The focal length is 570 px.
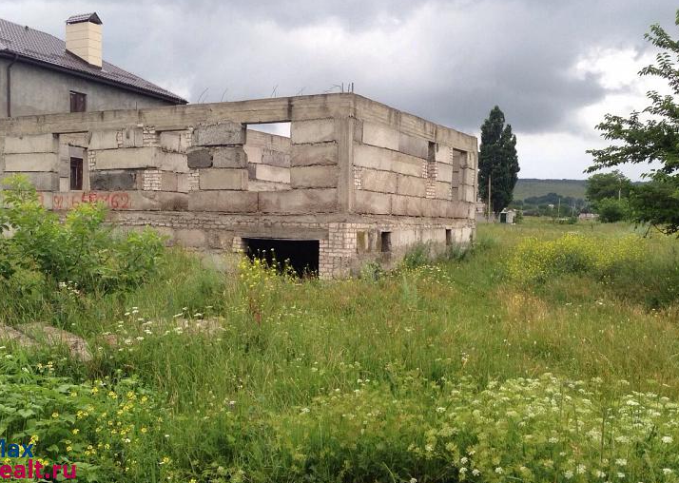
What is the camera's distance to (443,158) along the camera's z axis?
45.9 ft

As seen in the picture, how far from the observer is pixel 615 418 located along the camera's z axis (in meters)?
3.47

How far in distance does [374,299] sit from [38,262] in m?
4.32

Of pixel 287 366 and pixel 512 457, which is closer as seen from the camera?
pixel 512 457

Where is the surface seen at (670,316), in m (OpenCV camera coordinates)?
(4.40, 0.99, 7.74)

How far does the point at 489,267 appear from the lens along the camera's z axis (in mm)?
12199

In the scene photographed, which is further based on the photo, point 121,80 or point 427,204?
point 121,80

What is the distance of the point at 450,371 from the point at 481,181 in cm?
3854

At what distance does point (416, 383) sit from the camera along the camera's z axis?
4340 mm

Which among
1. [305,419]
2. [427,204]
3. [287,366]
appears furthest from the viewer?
[427,204]

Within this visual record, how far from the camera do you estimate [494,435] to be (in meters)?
3.23

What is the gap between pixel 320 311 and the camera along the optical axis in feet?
23.6

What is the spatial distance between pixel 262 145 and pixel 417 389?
11780 millimetres

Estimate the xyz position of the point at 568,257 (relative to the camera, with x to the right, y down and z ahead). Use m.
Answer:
(4.64, 0.32, 11.78)

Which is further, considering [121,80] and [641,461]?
[121,80]

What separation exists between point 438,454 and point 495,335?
326cm

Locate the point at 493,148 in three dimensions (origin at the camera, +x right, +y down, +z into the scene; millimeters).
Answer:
(11032, -6671, 41469)

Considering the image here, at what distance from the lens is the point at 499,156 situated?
4149 centimetres

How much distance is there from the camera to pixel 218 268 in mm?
9730

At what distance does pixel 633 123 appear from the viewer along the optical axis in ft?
31.6

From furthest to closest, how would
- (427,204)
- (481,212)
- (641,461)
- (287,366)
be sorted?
(481,212), (427,204), (287,366), (641,461)

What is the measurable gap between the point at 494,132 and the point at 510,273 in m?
33.1

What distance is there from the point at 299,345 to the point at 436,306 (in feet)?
10.6
